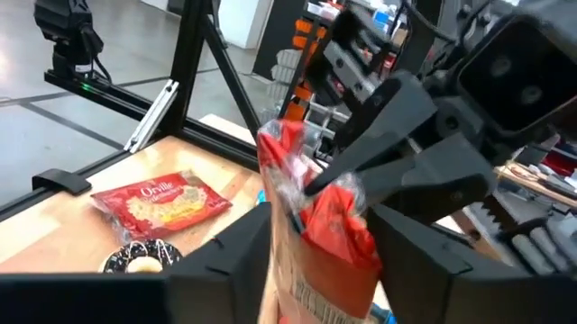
Looking at the spot at pixel (172, 145) and the spot at pixel (230, 203), the camera sits closer to the spot at pixel (230, 203).
The spot at pixel (437, 276) sits 63 mm from the camera.
The spot at pixel (77, 103) is at a depth of 2216 mm.
Looking at the spot at pixel (337, 202) and the spot at pixel (503, 83), the one further back is the spot at pixel (503, 83).
The distance from the camera to the spot at pixel (493, 216) is 152 mm.
From the spot at pixel (493, 216) to the spot at pixel (230, 203) it is 350 mm.
The 3D distance between the spot at pixel (437, 276) and the spot at pixel (172, 145) comes to 548 mm.
